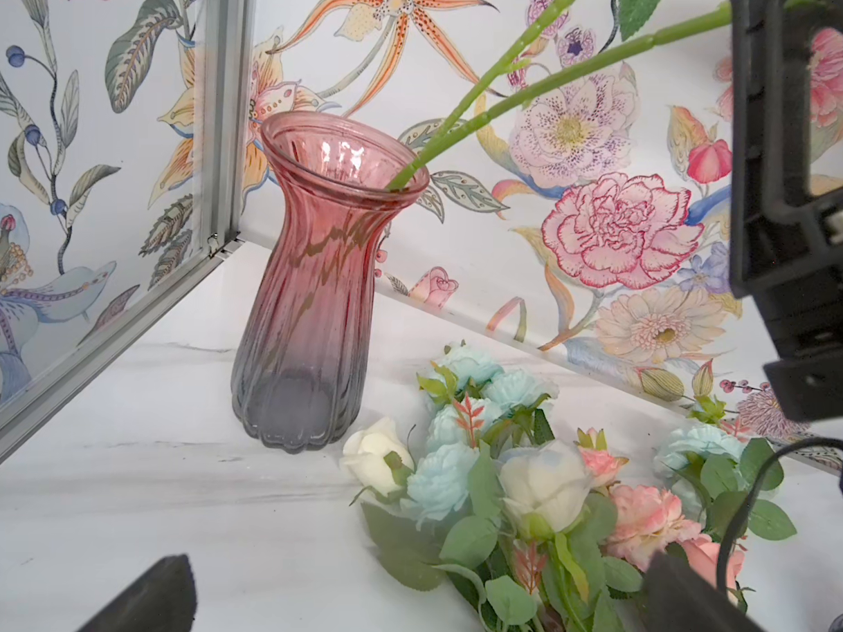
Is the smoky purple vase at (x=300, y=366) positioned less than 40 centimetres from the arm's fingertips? Yes
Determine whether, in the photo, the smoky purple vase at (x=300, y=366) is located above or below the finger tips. Above
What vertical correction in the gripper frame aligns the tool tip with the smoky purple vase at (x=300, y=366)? Down 8.4 centimetres
